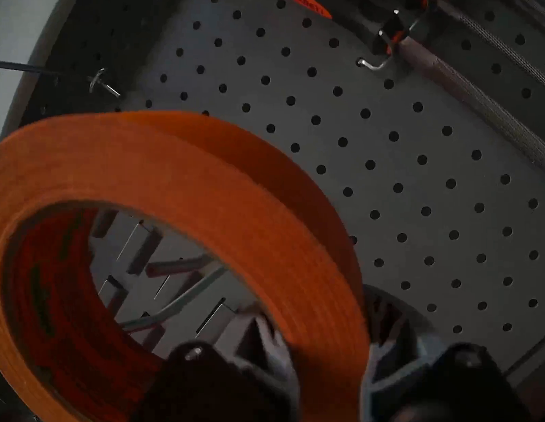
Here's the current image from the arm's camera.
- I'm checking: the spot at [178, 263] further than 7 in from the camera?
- yes
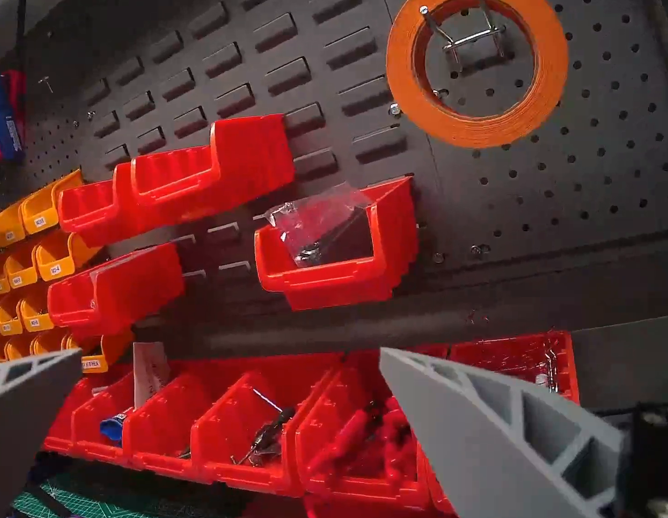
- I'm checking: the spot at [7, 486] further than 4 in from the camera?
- no
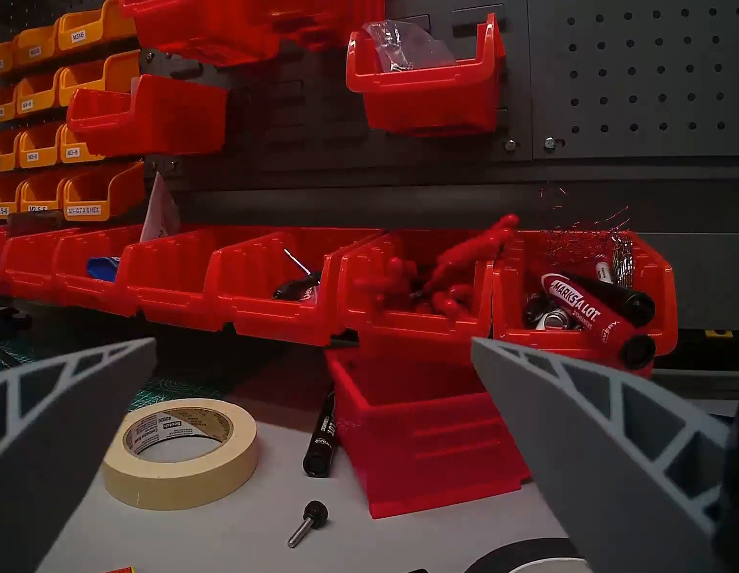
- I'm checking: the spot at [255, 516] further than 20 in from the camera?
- no
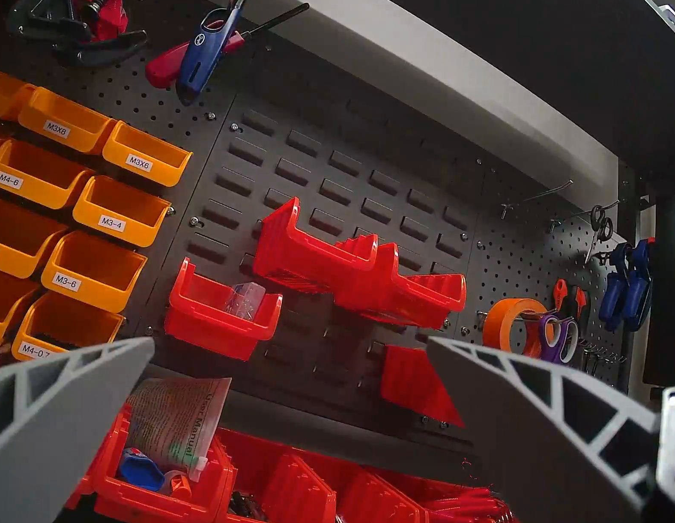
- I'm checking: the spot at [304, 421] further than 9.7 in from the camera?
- yes
